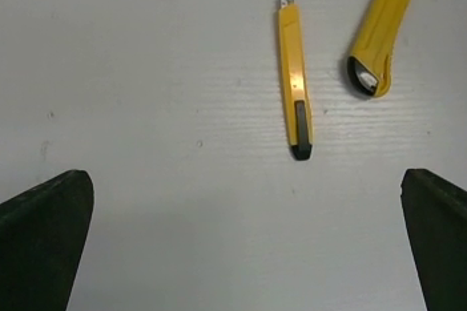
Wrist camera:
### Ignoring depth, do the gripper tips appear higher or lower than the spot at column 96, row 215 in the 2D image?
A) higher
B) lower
A)

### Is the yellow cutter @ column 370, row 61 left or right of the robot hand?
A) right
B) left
A)

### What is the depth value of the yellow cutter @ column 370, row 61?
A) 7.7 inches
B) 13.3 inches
B)

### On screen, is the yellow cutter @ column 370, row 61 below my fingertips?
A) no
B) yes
A)

